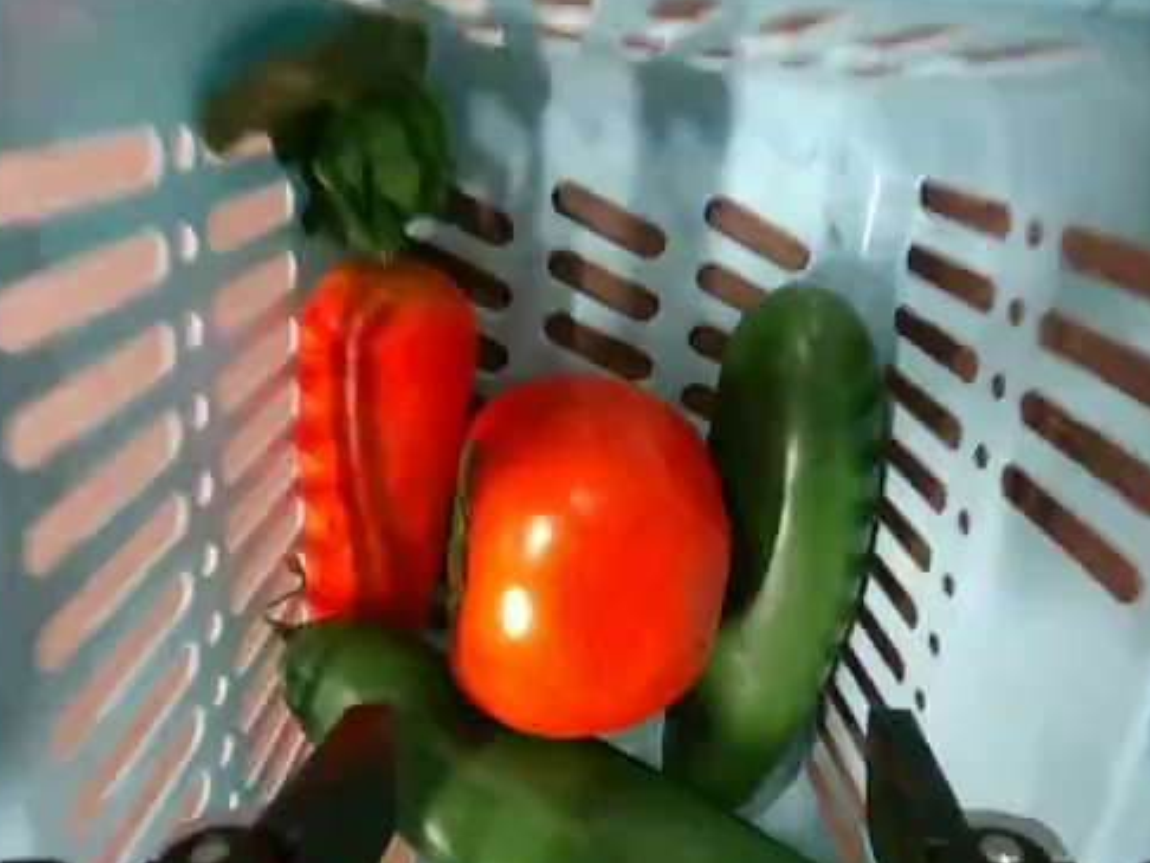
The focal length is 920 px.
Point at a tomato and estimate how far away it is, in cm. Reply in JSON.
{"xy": [597, 533], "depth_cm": 20.1}
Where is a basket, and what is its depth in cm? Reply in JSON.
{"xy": [1096, 131], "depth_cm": 16.0}
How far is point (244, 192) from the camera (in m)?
0.189
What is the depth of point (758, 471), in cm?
24.2
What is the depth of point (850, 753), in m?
0.266
